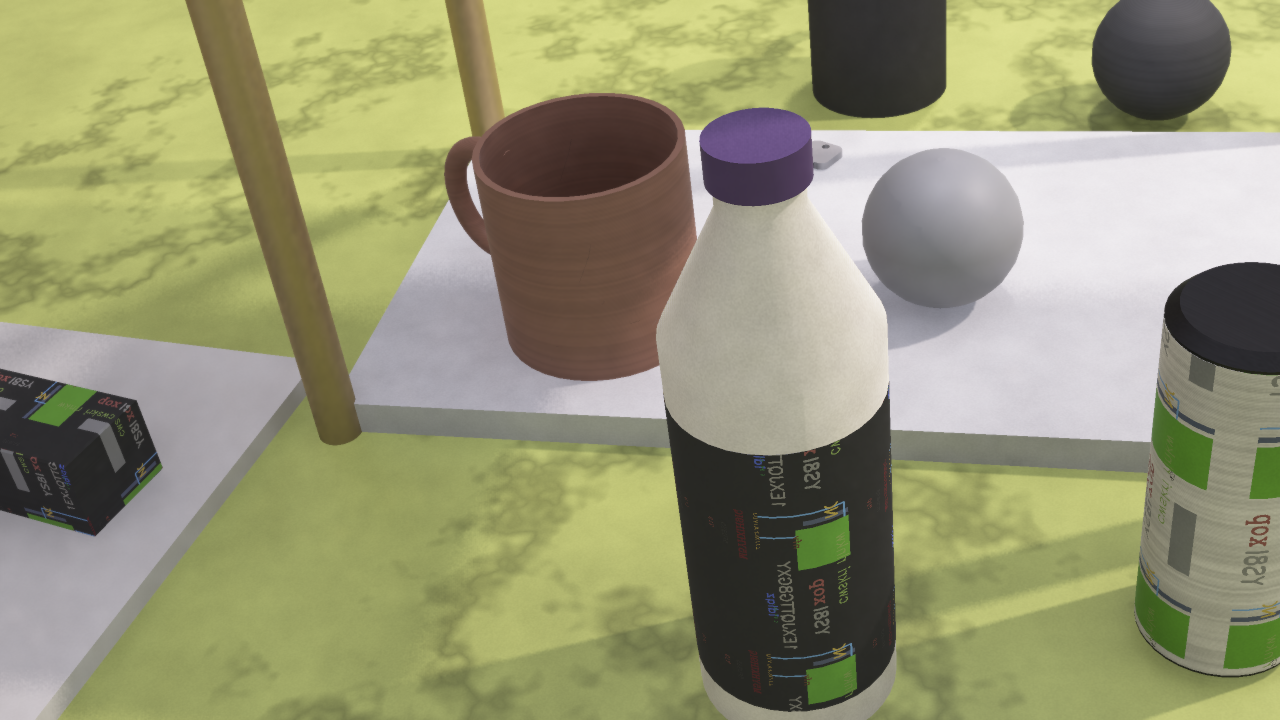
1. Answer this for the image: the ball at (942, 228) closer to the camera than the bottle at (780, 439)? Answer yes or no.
No
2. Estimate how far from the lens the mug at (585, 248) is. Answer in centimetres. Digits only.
62.6
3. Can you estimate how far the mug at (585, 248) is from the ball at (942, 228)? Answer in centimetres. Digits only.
14.2
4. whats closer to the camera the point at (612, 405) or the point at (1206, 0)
point at (612, 405)
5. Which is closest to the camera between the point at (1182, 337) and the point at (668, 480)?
point at (1182, 337)
